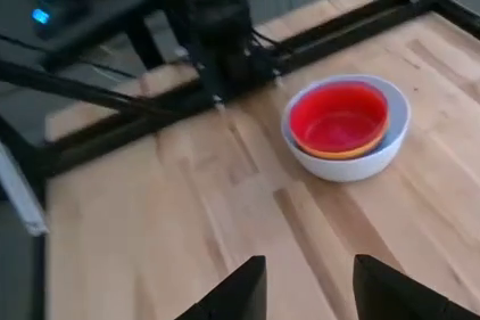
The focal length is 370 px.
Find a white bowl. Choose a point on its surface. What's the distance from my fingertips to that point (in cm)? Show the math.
Where the fingertips would meet: pixel (317, 270), depth ~ 10.9 cm
White bowl: pixel (332, 170), depth ~ 44.8 cm
Ahead = object depth - fingertip depth = 44.8 - 10.9 = 33.9 cm
Right of the fingertips ~ 5.1 cm
Down from the fingertips ~ -6.4 cm
Straight-line distance = sqrt(ahead**2 + right**2 + down**2) = sqrt(33.9**2 + 5.1**2 + (-6.4)**2) = 34.9 cm
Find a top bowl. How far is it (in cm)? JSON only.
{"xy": [339, 114], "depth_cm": 49.1}
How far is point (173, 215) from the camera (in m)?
0.502
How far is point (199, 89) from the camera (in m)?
0.631
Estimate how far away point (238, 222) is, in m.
0.474
